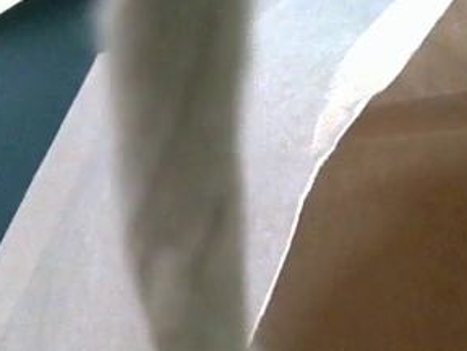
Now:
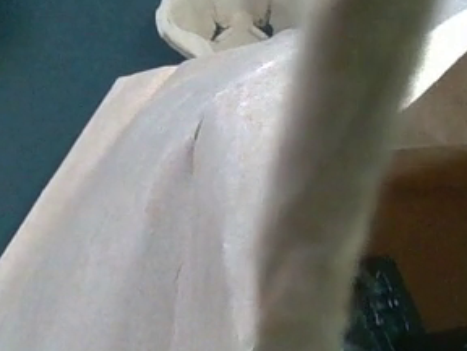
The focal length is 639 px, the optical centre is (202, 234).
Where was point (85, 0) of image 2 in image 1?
out of view
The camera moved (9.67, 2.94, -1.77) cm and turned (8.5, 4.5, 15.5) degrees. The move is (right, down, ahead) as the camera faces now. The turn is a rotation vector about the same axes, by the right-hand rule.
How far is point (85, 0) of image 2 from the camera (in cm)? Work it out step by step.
Match in image 1: out of view, so can't triangulate
Estimated depth ≈ 55.1 cm
